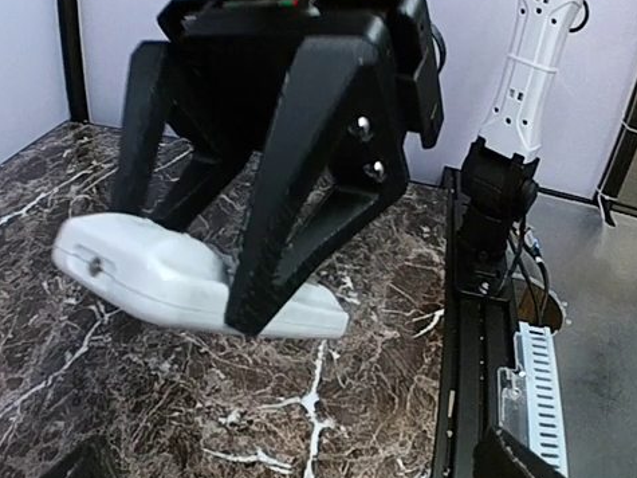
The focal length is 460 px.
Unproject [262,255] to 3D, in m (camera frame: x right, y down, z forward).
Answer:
(-0.013, 0.004, 0.108)

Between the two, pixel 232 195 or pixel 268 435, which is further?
pixel 232 195

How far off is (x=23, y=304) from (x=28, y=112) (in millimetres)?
470

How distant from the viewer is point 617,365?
1.401ft

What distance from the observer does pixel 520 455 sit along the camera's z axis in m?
0.08

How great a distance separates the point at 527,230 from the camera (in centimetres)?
59.8

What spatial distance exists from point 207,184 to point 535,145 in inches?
15.46

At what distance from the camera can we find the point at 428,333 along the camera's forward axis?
1.488 feet

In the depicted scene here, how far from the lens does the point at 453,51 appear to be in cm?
64.1

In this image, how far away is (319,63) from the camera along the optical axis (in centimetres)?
10.6

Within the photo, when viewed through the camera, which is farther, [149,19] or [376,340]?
[149,19]

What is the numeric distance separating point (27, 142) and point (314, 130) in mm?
838

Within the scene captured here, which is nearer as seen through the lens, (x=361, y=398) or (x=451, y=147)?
(x=361, y=398)

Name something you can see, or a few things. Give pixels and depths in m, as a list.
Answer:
- remote control (157,281): 0.094 m

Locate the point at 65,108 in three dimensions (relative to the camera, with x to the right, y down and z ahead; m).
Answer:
(-0.511, -0.262, 0.806)

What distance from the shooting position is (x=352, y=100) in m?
0.11

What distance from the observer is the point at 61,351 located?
380 mm

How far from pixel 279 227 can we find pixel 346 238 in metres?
0.03
